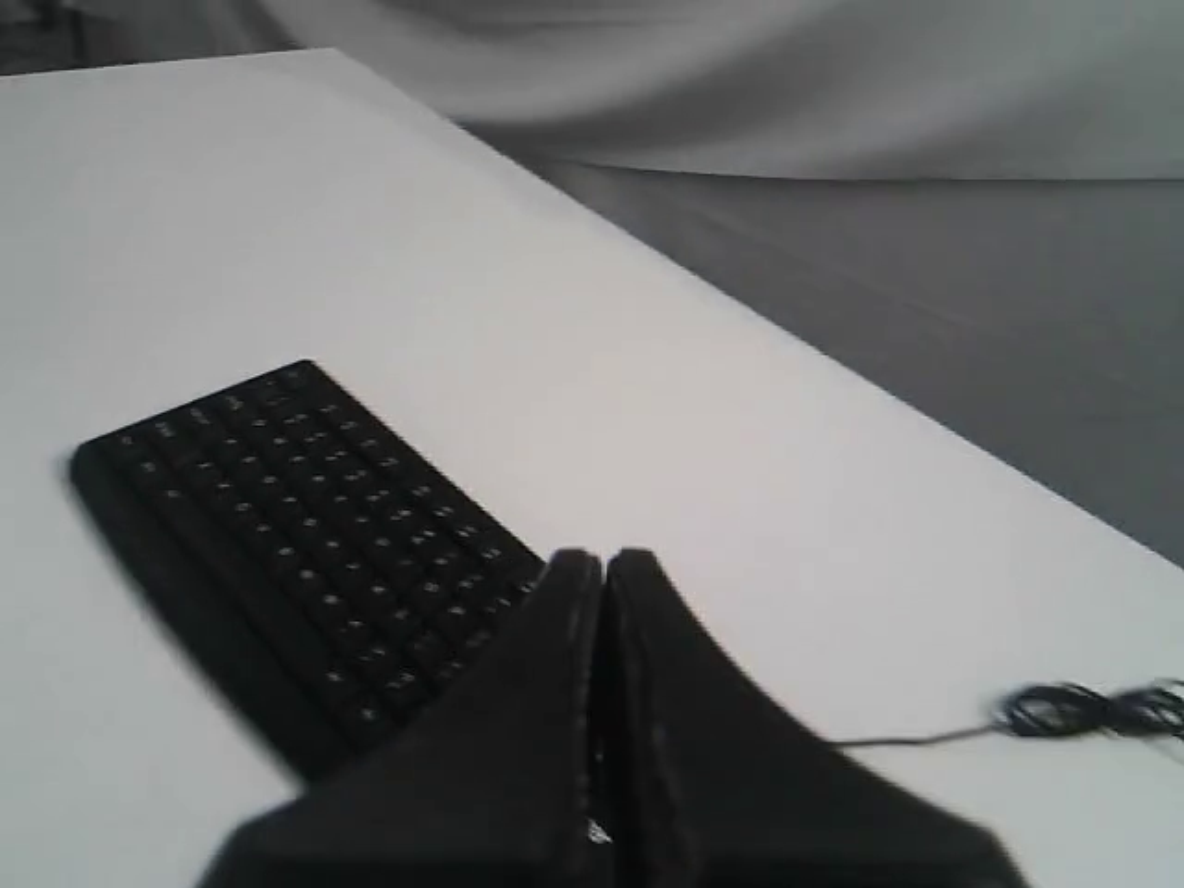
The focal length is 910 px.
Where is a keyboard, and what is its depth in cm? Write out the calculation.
Pixel: (335, 583)
Endpoints: (183, 644), (399, 439)
Span in pixels = √((399 − 183)² + (644 − 439)²) = 298 px
Physical span ≈ 15.3 cm
Distance = focal length × physical span ÷ span in pixels = 910 × 15.3 ÷ 298 = 46.7 cm
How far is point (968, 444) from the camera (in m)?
0.63
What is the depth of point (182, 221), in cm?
69.3
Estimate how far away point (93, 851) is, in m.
0.34
